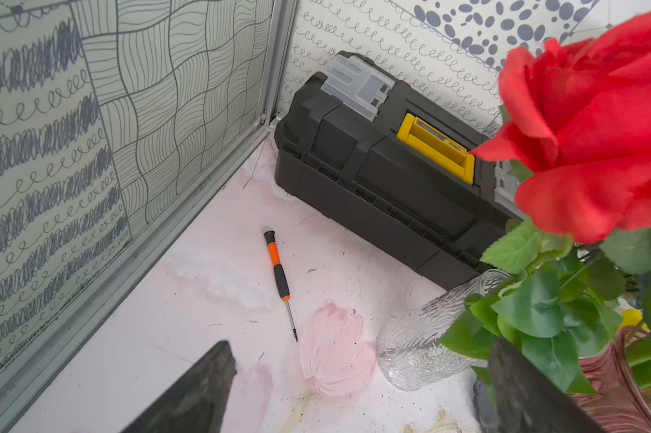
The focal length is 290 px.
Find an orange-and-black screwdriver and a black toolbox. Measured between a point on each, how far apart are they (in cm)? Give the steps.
Orange-and-black screwdriver: pixel (283, 290), depth ~ 37.7 cm
Black toolbox: pixel (357, 126), depth ~ 36.5 cm
Gap across the image ~ 22.3 cm
Depth gap = 37.7 - 36.5 = 1.2 cm
Total distance = sqrt(gap across the image**2 + depth gap**2) = sqrt(22.3**2 + 1.2**2) = 22.3 cm
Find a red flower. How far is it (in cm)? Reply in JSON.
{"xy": [628, 104], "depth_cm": 8.9}
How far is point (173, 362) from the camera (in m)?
0.30
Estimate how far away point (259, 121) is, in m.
0.61
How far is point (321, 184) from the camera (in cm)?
42.8
